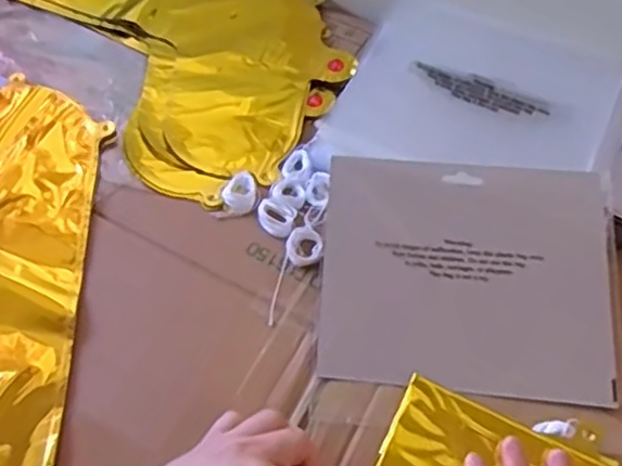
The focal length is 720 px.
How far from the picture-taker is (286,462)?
413mm

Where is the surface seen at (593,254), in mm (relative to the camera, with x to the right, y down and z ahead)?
(195, 13, 530)

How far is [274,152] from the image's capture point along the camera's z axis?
59.8 centimetres

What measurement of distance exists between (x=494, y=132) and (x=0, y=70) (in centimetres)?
44.4

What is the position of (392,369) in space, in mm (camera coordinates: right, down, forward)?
(53, 90, 498)

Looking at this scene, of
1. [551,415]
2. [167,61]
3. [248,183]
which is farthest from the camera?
[167,61]

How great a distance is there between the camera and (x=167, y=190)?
0.572 metres

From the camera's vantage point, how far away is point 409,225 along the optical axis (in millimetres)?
535

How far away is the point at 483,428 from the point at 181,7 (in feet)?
1.549

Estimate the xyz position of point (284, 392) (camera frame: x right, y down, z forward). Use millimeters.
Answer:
(-18, 105, 485)

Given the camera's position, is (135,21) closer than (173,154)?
No

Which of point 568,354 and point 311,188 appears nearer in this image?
point 568,354

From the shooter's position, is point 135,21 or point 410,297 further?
point 135,21

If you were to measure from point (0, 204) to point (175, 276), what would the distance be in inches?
5.99

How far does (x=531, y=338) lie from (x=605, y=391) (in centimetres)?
5.4

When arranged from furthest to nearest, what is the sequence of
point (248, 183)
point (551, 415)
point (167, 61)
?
point (167, 61) > point (248, 183) > point (551, 415)

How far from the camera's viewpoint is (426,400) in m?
0.480

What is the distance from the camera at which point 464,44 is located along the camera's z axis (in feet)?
2.190

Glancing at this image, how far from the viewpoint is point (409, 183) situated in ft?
1.779

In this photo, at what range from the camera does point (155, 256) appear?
53.8 centimetres

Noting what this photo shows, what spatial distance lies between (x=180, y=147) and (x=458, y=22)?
0.291 m

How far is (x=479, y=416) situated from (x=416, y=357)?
53 mm

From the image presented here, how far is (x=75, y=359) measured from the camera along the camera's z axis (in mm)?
481
